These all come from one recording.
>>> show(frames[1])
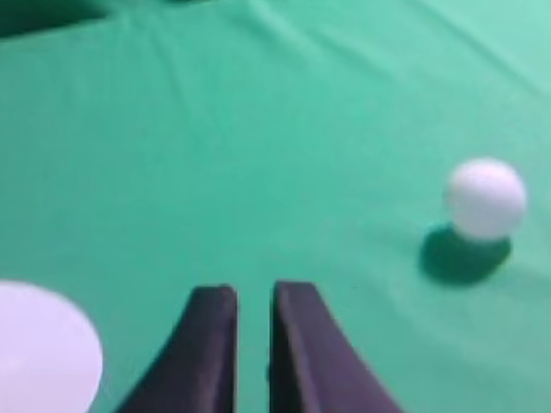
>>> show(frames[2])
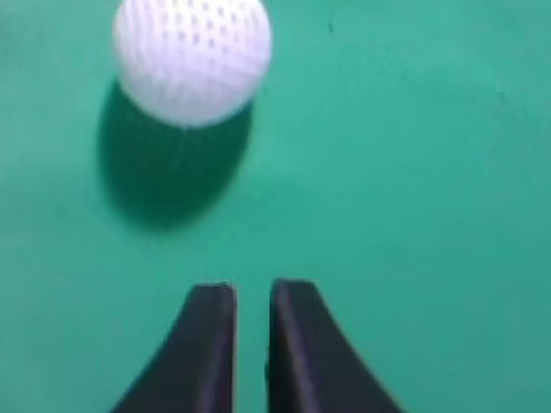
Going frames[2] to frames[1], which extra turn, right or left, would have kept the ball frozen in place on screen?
right
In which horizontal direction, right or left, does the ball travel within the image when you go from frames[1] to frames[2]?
left
